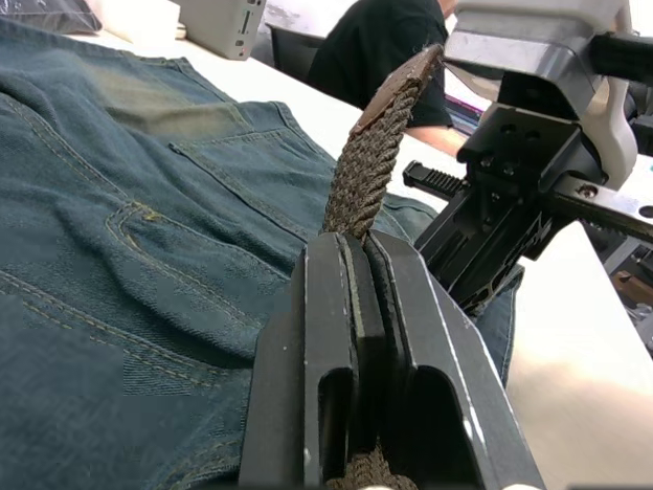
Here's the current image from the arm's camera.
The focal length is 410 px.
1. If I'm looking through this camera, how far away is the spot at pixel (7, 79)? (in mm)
Approx. 264 mm
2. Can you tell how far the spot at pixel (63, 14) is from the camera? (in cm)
Approx. 45.1 cm
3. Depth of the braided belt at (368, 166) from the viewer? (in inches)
Approx. 4.2 in
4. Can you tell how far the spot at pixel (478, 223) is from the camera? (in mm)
Approx. 163 mm
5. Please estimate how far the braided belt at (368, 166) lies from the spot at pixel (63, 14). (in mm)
Approx. 517 mm
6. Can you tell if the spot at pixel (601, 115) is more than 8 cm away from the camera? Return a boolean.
True
